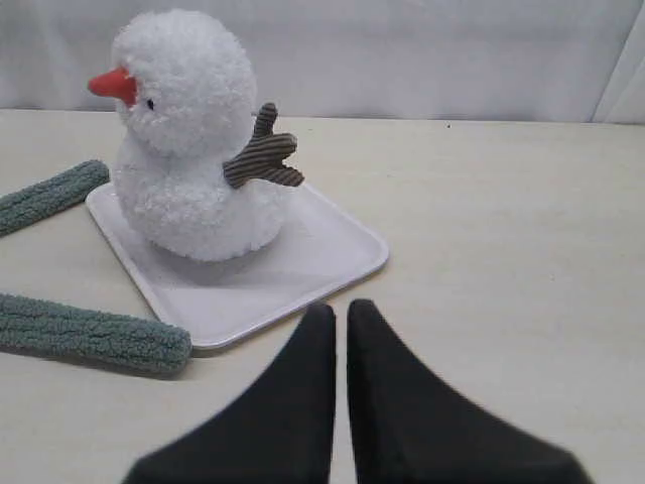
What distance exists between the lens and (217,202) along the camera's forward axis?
1.210ft

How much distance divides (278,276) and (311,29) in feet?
1.216

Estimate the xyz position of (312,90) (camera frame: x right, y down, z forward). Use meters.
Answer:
(-0.012, -0.182, 0.690)

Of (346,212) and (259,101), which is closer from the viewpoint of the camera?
(346,212)

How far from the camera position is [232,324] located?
374mm

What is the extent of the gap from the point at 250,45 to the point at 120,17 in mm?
168

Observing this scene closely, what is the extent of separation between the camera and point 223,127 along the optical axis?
1.159 ft

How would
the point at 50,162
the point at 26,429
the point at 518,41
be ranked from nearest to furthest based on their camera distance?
the point at 26,429 → the point at 50,162 → the point at 518,41

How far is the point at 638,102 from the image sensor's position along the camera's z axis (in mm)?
682

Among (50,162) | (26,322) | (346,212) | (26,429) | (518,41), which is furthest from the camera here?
(518,41)

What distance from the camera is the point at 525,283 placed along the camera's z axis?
418 mm

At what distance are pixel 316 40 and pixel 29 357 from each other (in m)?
0.490

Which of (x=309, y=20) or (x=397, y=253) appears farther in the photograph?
(x=309, y=20)

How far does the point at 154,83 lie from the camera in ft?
1.063

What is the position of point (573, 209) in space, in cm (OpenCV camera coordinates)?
(25.9, -1.3, 51.4)

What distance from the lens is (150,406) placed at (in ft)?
1.035

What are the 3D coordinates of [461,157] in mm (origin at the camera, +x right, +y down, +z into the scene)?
(170, -78, 606)

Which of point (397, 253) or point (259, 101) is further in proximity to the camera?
point (259, 101)

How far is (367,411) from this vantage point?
3.15 inches

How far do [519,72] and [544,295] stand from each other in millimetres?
378

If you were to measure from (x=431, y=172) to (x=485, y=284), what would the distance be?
7.53 inches

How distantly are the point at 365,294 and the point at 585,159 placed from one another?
37.5 cm

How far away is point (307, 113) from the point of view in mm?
710
